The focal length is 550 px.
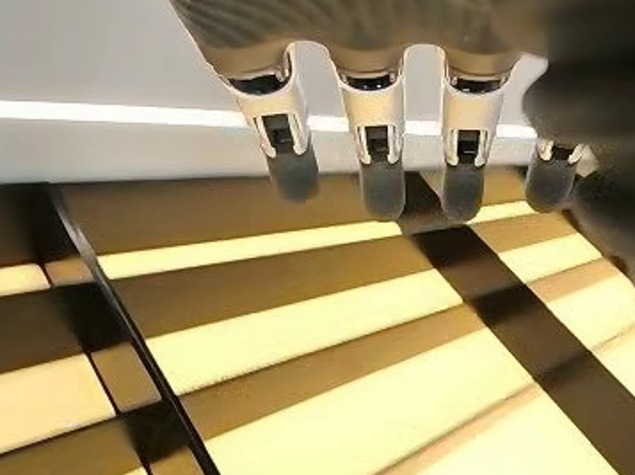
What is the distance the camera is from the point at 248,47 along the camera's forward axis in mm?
84

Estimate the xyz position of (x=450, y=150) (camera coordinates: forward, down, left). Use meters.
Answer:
(0.150, -0.023, -0.036)

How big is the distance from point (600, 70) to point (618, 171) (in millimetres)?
11

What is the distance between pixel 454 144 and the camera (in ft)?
0.480

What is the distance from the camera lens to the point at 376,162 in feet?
0.545

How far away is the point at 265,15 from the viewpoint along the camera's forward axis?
3.05 inches

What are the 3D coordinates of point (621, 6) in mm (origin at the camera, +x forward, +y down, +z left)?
(47, -20, -26)

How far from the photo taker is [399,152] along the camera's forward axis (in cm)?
16.2

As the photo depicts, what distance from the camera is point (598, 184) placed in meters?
0.060

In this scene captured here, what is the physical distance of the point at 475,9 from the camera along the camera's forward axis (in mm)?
64

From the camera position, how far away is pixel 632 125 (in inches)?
1.98

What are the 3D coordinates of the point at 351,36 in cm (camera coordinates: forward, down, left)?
(7.8, -2.6, -0.5)

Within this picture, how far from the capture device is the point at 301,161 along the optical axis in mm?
155
